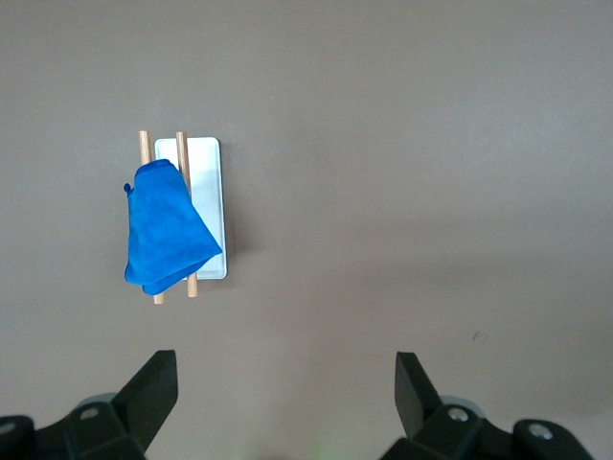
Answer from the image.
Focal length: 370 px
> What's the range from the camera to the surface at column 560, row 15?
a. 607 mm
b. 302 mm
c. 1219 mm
a
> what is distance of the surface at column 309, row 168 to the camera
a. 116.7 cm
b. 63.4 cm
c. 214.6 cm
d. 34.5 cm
b
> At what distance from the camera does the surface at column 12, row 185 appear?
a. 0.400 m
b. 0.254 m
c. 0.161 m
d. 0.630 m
d
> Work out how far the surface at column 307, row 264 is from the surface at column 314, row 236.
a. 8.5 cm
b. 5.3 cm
b
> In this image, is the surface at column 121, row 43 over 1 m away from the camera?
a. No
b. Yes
a
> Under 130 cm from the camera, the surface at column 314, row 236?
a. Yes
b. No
a
